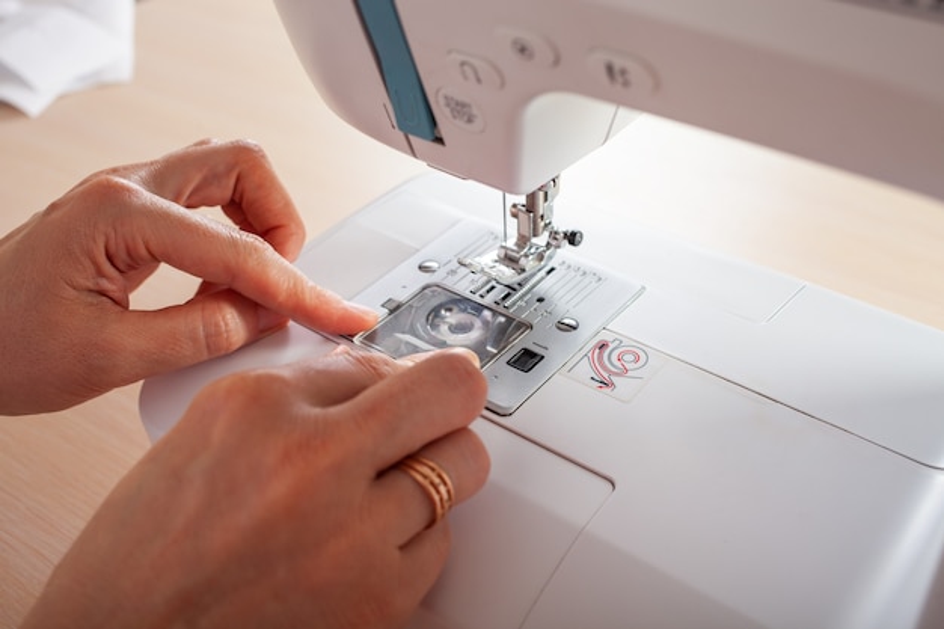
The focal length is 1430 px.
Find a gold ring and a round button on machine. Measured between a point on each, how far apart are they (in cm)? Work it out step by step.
Gold ring: at (430, 484), depth ≈ 39.1 cm
Round button on machine: at (528, 47), depth ≈ 38.8 cm
Offset across the image ≈ 12.2 cm
Depth offset = 39.1 - 38.8 = 0.3 cm
Total distance = √(offset across the image² + depth offset²) = √(12.2² + 0.3²) = 12.2 cm
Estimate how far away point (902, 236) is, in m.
0.581
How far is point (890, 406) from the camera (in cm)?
43.6
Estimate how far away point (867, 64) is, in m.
0.342
